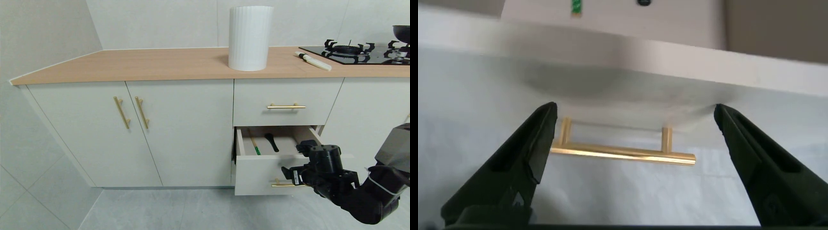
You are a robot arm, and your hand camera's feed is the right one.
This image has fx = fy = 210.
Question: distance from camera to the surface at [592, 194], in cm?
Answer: 43.8

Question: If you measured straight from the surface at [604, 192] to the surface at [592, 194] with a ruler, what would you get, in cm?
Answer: 2.4

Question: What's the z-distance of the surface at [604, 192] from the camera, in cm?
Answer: 43.9

